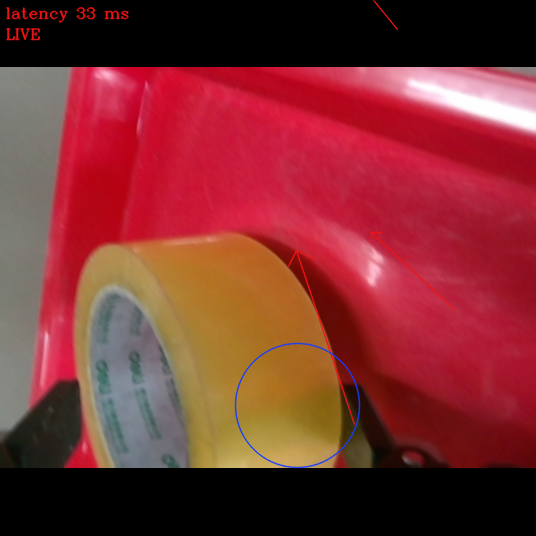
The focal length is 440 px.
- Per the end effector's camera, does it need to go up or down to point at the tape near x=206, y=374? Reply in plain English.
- Shift up, then it points at the tape near x=206, y=374.
